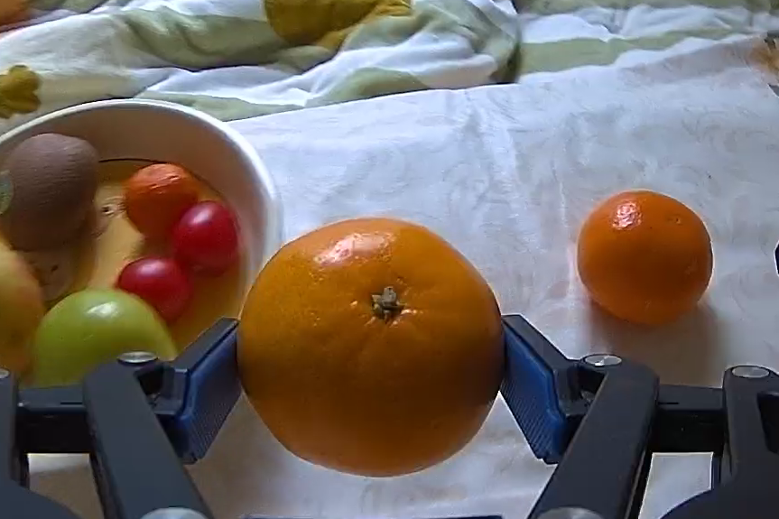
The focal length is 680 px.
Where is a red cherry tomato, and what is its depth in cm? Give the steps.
Position in the image: (202, 238)
Edges: (171, 238), (238, 238)
Span in pixels = 238 - 171 = 67 px
Physical span ≈ 2.9 cm
Distance = focal length × physical span / span in pixels = 680 × 2.9 / 67 = 29.4 cm
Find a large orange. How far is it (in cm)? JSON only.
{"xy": [368, 339], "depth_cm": 11.7}
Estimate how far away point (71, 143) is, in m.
0.300
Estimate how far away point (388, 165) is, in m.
0.333
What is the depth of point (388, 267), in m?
0.124
